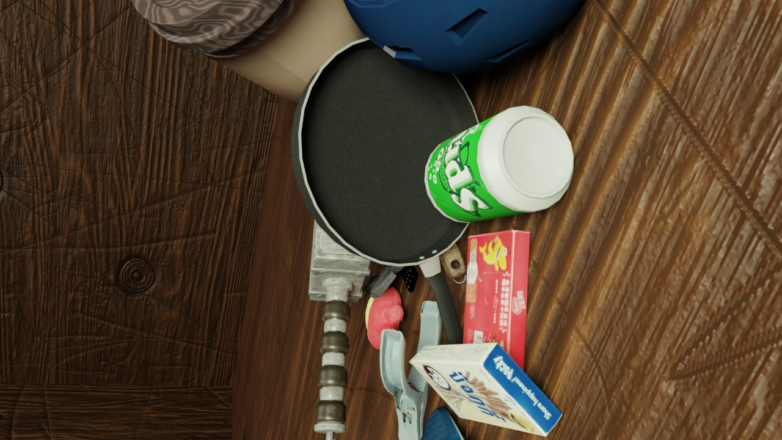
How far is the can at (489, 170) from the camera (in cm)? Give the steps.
Endpoints: (425, 165), (573, 165)
True span ≈ 13.4 cm
Span in pixels = 573 − 425 = 148 px
Focal length ≈ 560 px
Distance from the camera = focal length × true span / span in pixels = 560 × 13.4 / 148 = 50.7 cm
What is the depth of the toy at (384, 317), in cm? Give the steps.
Endpoints: (371, 296), (379, 349)
True span ≈ 7.6 cm
Span in pixels = √((379 − 371)² + (349 − 296)²) = 54 px
Distance from the camera = focal length × true span / span in pixels = 560 × 7.6 / 54 = 78.8 cm
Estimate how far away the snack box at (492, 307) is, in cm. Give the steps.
Endpoints: (527, 231), (521, 368)
True span ≈ 13.3 cm
Span in pixels = √((527 − 521)² + (368 − 231)²) = 137 px
Distance from the camera = focal length × true span / span in pixels = 560 × 13.3 / 137 = 54.4 cm
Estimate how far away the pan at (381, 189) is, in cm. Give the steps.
Endpoints: (350, 43), (460, 341)
True span ≈ 32.4 cm
Span in pixels = √((460 − 350)² + (341 − 43)²) = 318 px
Distance from the camera = focal length × true span / span in pixels = 560 × 32.4 / 318 = 57.1 cm
